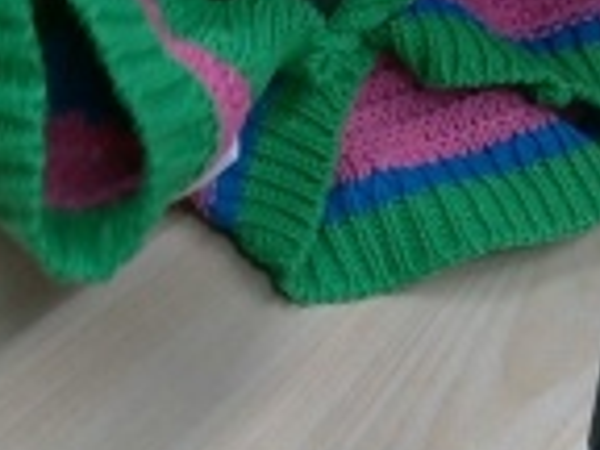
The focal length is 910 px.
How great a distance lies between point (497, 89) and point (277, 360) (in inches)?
3.27

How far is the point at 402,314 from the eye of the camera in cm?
18.7

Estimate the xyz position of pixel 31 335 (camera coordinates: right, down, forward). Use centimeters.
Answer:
(-4.9, 2.0, 15.9)

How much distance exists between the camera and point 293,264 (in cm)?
17.9

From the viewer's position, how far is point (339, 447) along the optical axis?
163 mm

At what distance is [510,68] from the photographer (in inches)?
8.13

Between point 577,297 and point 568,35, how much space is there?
0.204 ft

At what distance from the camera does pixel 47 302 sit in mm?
165

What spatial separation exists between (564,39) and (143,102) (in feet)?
0.413

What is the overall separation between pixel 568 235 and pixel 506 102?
3.4cm

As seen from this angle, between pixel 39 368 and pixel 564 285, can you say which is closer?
pixel 39 368

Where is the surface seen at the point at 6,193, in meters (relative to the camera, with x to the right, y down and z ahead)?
(-0.041, -0.004, 0.123)

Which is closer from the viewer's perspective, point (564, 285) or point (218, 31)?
point (218, 31)

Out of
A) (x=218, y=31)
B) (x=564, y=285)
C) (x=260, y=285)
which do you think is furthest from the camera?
(x=564, y=285)

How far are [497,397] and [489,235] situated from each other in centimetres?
3.4

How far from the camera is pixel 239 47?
15.3cm

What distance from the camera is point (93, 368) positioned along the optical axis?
0.520ft

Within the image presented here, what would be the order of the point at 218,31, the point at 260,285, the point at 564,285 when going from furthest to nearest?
1. the point at 564,285
2. the point at 260,285
3. the point at 218,31

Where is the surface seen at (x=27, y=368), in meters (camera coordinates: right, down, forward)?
(-0.048, 0.025, 0.155)

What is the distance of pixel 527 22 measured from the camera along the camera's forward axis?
222mm

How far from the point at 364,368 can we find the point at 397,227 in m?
0.032

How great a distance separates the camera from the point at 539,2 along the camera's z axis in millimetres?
224
